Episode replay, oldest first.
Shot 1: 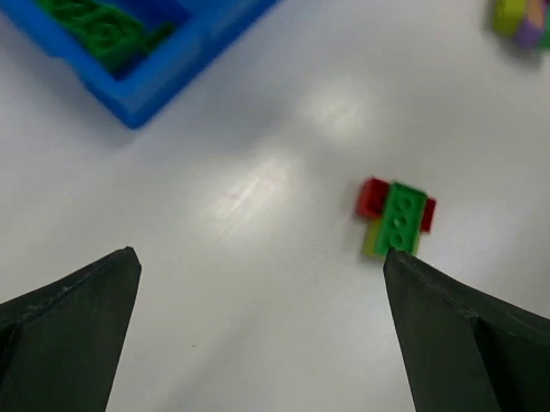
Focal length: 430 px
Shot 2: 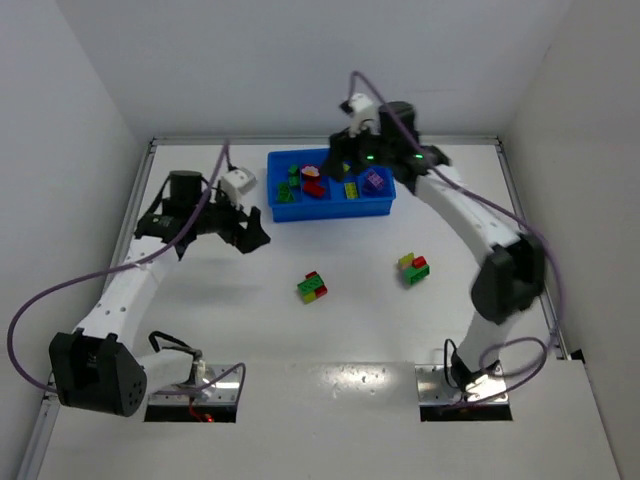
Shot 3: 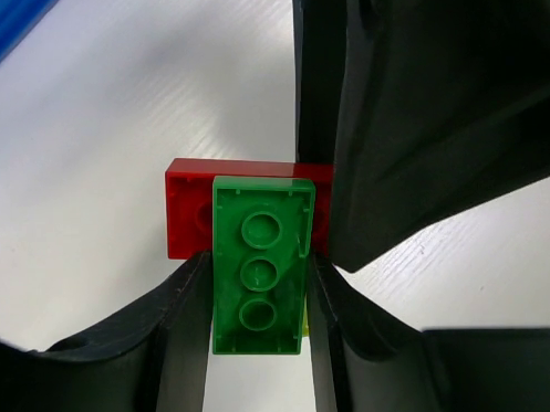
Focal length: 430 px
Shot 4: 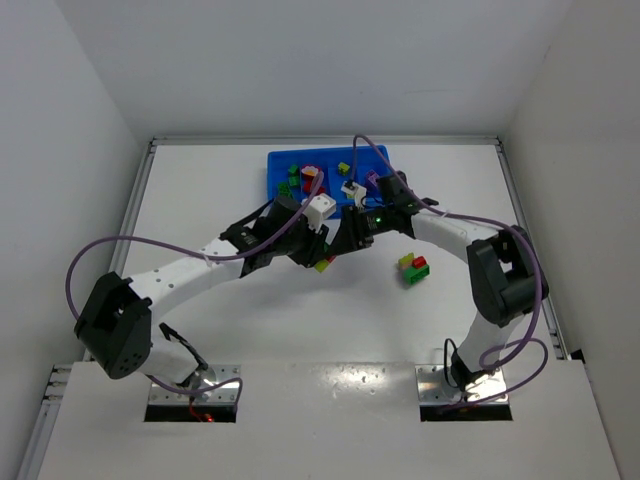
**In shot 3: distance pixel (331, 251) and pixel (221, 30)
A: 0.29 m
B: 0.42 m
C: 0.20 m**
C

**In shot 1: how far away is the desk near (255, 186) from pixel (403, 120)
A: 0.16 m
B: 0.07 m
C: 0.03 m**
A

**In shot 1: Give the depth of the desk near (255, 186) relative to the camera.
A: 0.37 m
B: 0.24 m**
A

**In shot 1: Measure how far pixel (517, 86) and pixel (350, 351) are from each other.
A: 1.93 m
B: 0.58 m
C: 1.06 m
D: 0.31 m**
D

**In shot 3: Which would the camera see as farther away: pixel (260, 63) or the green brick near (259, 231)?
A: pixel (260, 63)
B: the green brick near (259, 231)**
A

